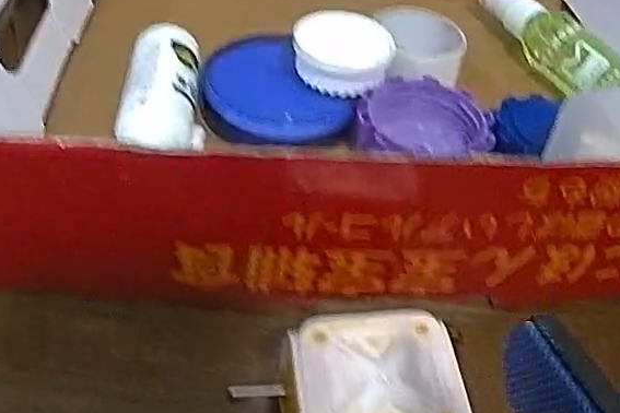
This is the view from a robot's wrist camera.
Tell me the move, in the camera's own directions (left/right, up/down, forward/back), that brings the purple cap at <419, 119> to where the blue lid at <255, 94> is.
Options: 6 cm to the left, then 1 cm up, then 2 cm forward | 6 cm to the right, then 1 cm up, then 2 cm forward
6 cm to the left, then 1 cm up, then 2 cm forward
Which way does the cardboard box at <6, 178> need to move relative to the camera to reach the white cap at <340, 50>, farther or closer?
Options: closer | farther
farther
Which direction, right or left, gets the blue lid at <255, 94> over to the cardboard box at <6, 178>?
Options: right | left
left
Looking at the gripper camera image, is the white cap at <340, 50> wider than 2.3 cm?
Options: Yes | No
Yes
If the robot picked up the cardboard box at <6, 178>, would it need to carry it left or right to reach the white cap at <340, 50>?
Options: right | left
right
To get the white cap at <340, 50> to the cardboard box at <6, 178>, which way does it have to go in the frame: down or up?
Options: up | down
down
